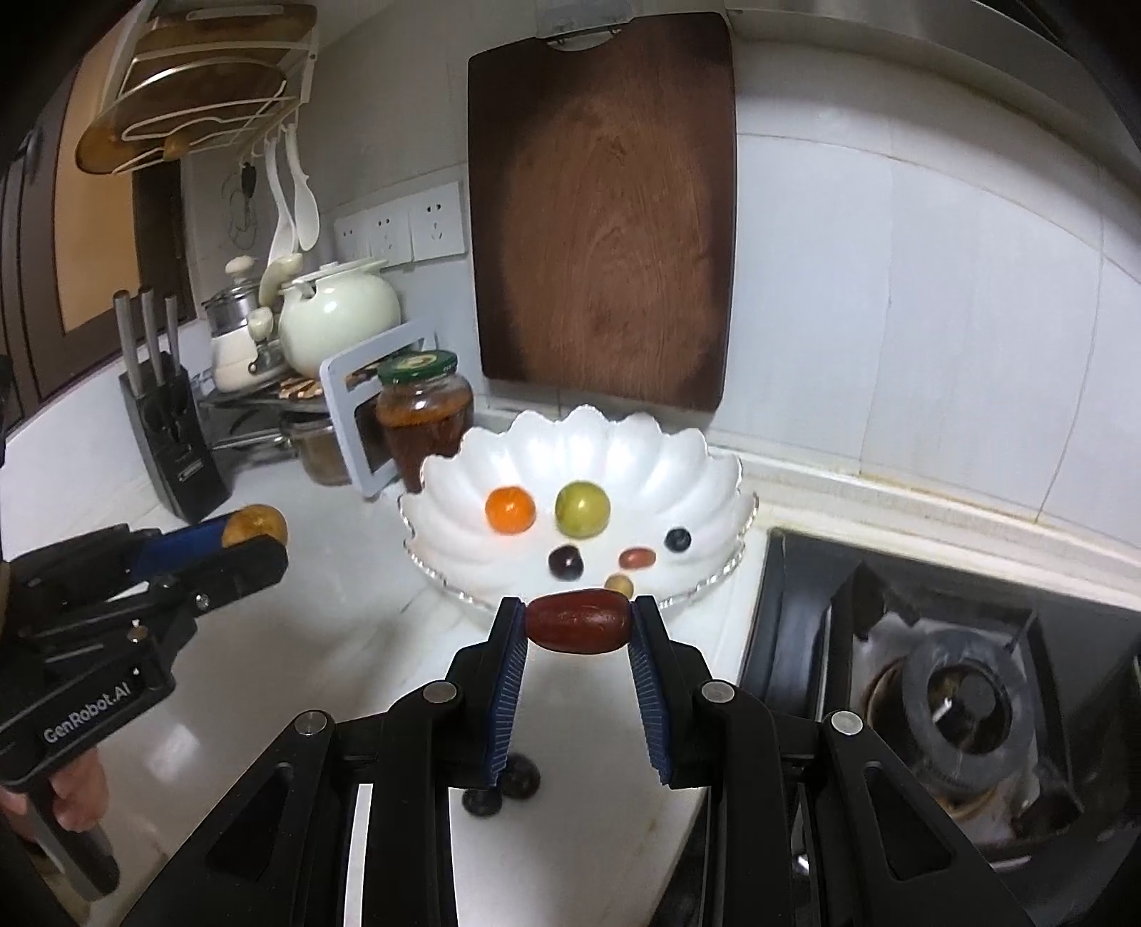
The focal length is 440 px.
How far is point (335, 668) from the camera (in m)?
0.276
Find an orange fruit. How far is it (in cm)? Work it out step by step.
Position in the image: (510, 508)
Endpoints: (485, 514), (536, 507)
Size in the image = √((536 - 485)² + (514 - 507)²) = 51 px
Actual size ≈ 4.6 cm
Distance from the camera = focal length · actual size / size in the image = 440 · 4.6 / 51 = 39.7 cm
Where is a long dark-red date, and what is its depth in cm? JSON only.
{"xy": [580, 622], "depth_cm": 11.4}
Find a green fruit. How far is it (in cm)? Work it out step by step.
Position in the image: (582, 508)
Endpoints: (582, 481), (582, 540)
Size in the image = 540 - 481 = 59 px
Actual size ≈ 5.0 cm
Distance from the camera = focal length · actual size / size in the image = 440 · 5.0 / 59 = 37.3 cm
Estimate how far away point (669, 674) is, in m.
0.085
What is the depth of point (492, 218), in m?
0.383
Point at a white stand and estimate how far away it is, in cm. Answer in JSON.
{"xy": [350, 421], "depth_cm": 40.4}
